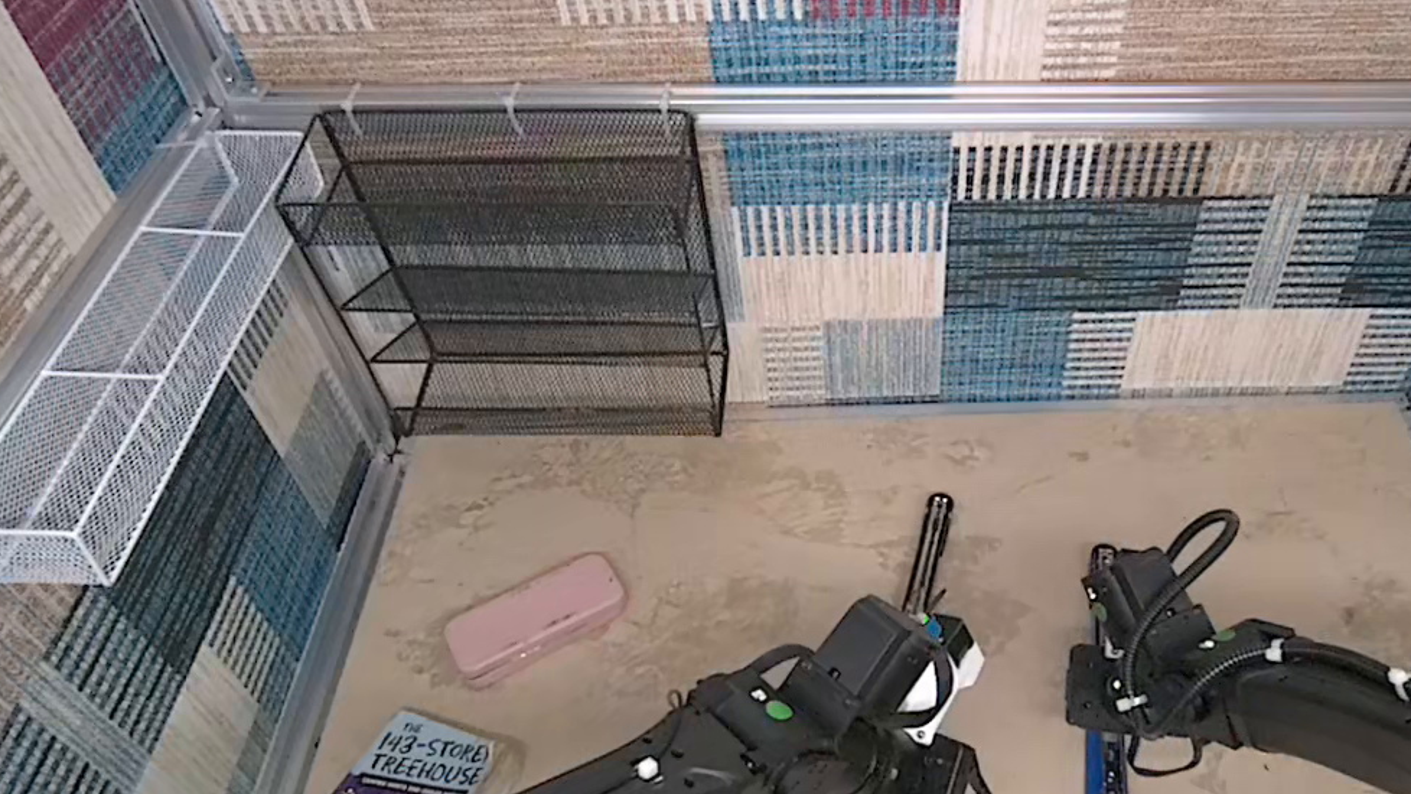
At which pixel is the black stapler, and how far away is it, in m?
(938, 510), 1.119 m
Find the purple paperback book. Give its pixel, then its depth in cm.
(417, 767), 93.5 cm
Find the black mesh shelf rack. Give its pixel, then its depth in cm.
(498, 272), 112.5 cm
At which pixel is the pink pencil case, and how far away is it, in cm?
(488, 637), 101.8 cm
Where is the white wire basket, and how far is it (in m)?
(65, 481), 0.718 m
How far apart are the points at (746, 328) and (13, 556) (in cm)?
68.9
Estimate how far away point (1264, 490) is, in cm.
118.1
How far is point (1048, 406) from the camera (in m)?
1.284
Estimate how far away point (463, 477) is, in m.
1.197
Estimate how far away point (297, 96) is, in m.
0.949
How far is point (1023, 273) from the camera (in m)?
1.154
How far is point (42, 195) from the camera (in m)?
0.762
